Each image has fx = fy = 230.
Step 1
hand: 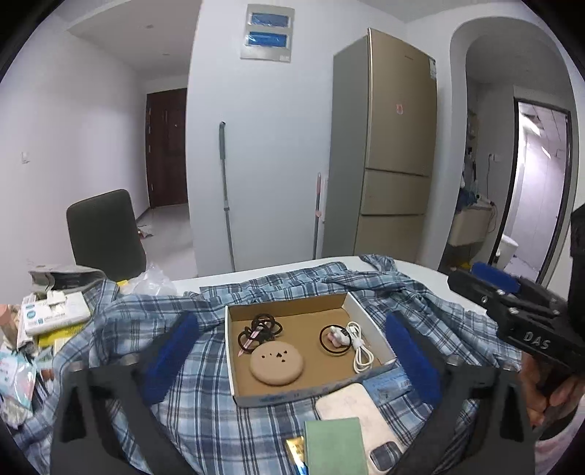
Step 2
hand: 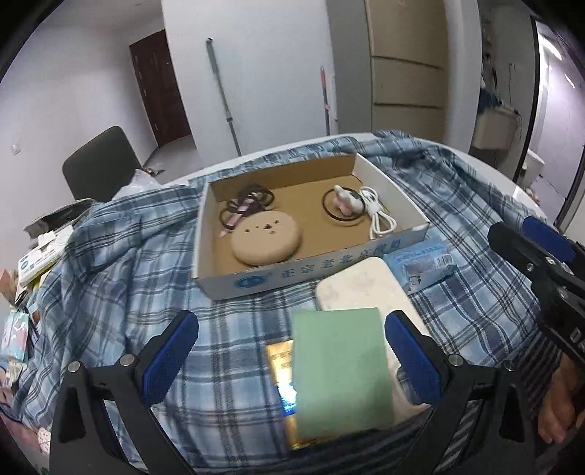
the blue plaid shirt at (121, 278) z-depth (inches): 8.9
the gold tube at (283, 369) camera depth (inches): 5.7
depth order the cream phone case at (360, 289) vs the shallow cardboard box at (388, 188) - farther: shallow cardboard box
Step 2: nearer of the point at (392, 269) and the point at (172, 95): point at (392, 269)
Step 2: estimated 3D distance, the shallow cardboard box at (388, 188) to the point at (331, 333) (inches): 8.2
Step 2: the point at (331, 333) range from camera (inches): 6.0
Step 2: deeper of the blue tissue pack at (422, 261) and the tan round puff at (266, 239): tan round puff
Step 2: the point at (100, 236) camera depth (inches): 9.4
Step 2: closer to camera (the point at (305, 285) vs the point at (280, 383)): point at (280, 383)
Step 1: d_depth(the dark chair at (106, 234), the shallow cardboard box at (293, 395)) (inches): 19.7
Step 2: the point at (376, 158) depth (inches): 14.2
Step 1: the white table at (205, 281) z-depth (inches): 20.1
